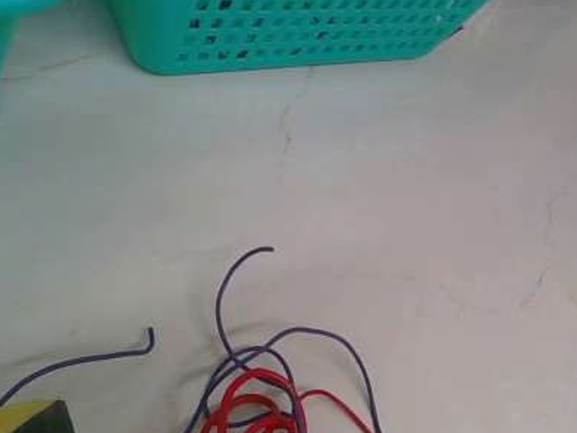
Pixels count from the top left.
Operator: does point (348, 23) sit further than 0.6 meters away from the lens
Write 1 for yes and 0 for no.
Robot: 0
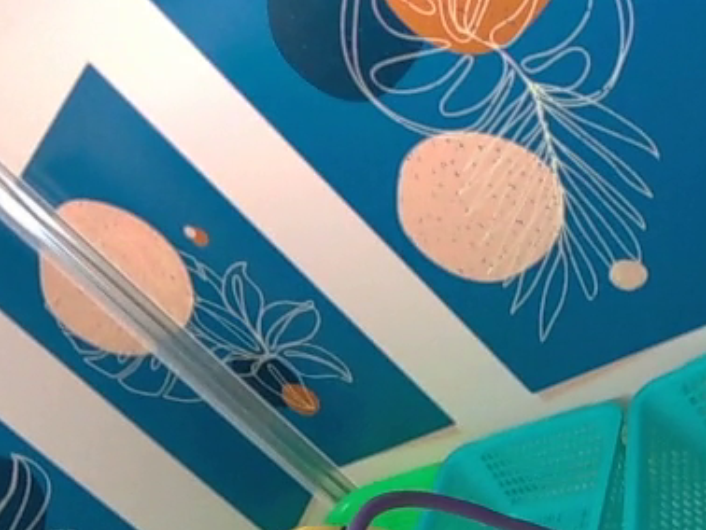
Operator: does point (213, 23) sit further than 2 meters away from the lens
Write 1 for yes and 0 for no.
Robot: 0
